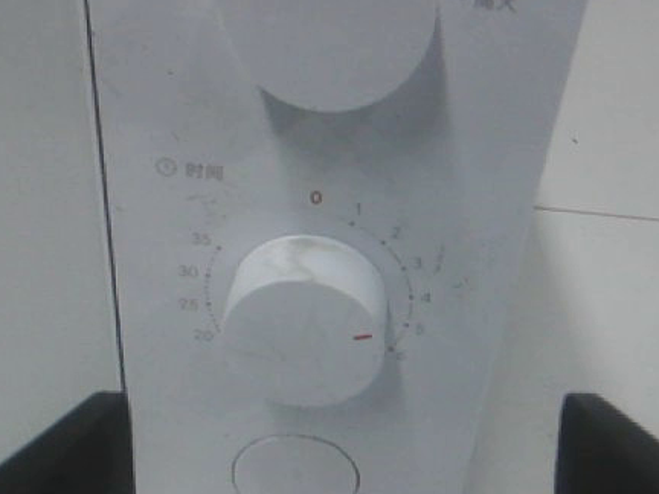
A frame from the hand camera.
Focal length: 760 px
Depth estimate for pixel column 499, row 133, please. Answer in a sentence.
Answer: The z-distance from the camera to pixel column 499, row 133 is 15.6 centimetres.
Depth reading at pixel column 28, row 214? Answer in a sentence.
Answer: Looking through the camera, pixel column 28, row 214 is about 17.6 centimetres away.
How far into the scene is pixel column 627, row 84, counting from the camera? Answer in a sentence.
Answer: The camera is separated from pixel column 627, row 84 by 66.1 centimetres.
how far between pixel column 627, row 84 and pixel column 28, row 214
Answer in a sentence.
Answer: Pixel column 28, row 214 lies at a distance from pixel column 627, row 84 of about 60.1 centimetres.
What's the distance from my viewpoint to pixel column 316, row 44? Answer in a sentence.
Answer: From the look of it, pixel column 316, row 44 is 13.2 centimetres from the camera.
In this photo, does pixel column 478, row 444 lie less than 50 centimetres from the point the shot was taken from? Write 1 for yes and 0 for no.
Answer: 1
